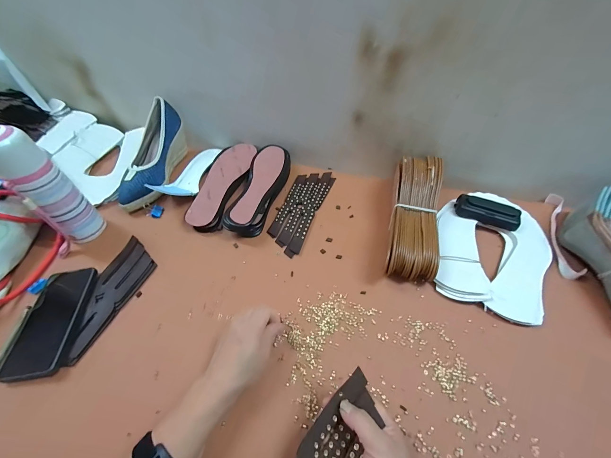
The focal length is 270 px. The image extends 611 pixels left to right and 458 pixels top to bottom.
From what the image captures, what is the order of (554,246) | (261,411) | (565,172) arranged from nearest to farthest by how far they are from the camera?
(261,411)
(554,246)
(565,172)

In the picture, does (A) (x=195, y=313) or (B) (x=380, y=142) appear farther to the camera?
(B) (x=380, y=142)

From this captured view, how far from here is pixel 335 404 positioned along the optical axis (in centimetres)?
29.3

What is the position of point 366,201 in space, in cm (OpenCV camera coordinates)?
(12.8, -5.8, 56.0)

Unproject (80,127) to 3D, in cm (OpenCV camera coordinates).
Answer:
(-53.3, -23.9, 63.6)

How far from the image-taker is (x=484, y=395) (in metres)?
0.348

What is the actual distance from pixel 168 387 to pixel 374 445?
0.264m

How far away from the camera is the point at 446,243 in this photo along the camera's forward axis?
1.564 ft

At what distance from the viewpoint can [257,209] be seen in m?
0.490

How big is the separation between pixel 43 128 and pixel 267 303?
68.3cm

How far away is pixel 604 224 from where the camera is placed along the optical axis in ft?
1.360

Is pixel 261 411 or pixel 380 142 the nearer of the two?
pixel 261 411

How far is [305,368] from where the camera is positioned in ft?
1.209

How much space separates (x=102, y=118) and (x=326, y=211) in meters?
0.613

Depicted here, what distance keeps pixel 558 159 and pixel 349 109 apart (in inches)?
16.40

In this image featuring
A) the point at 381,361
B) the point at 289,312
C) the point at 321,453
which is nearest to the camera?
the point at 321,453

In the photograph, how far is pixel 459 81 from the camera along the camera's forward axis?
0.449 metres

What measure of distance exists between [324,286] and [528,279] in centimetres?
32.7

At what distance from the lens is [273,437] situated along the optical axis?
32.3cm

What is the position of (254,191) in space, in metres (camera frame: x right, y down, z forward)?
(-0.098, -0.071, 0.511)

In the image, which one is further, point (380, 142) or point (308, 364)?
point (380, 142)

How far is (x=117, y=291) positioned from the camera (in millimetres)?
433

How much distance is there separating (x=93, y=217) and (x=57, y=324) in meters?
0.190
